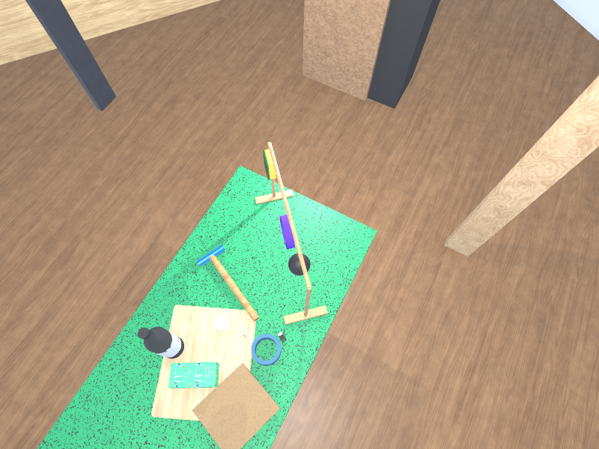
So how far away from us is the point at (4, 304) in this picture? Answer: The scene depth at the point at (4, 304) is 214 cm.
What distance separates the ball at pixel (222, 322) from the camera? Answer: Along the camera's viewing axis, the ball at pixel (222, 322) is 134 cm out.
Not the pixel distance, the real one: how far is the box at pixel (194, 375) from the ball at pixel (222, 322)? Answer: As the crow flies, the box at pixel (194, 375) to the ball at pixel (222, 322) is 19 cm.
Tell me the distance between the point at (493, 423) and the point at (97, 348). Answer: A straight line from the point at (493, 423) to the point at (97, 348) would be 207 cm long.
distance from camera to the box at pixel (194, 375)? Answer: The photo places the box at pixel (194, 375) at a depth of 126 cm.
